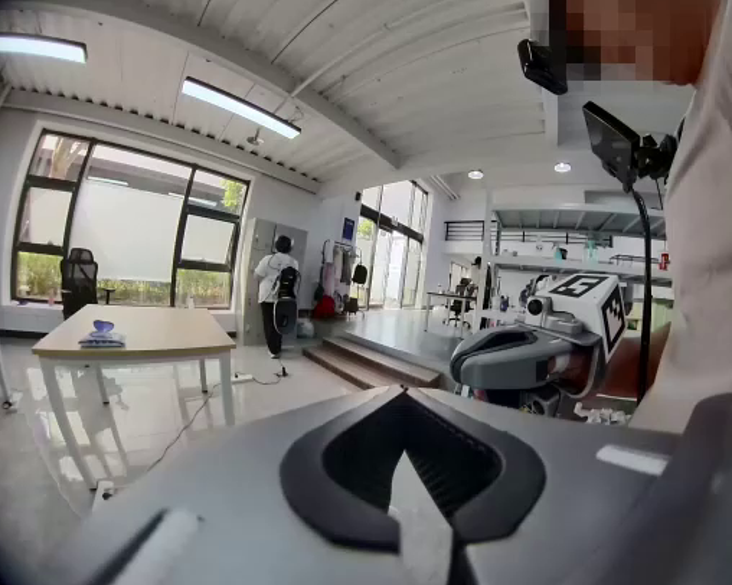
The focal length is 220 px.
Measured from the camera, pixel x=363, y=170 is 324.8 centimeters away.
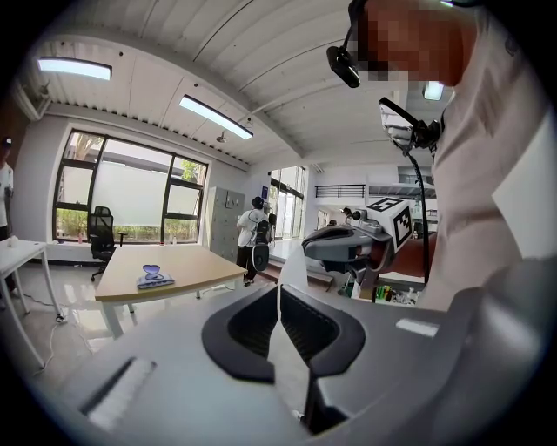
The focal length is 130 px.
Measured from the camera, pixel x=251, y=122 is 207.5 centimeters away.
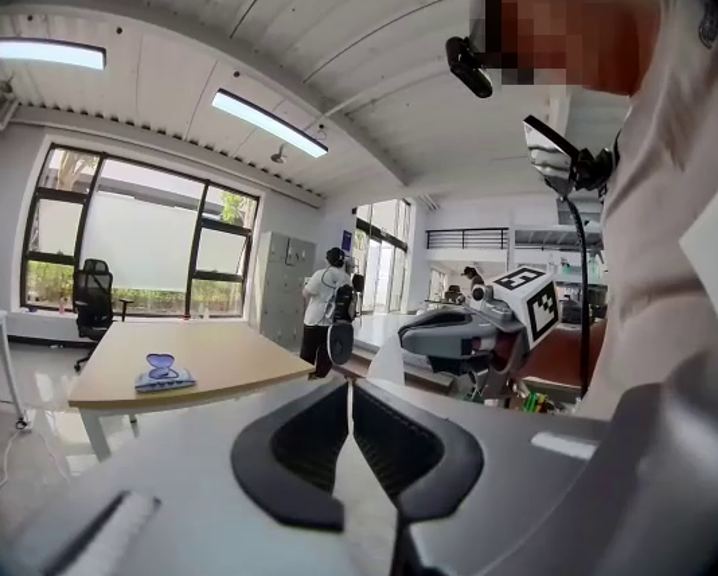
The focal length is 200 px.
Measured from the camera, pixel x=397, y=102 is 152.8 centimeters away.
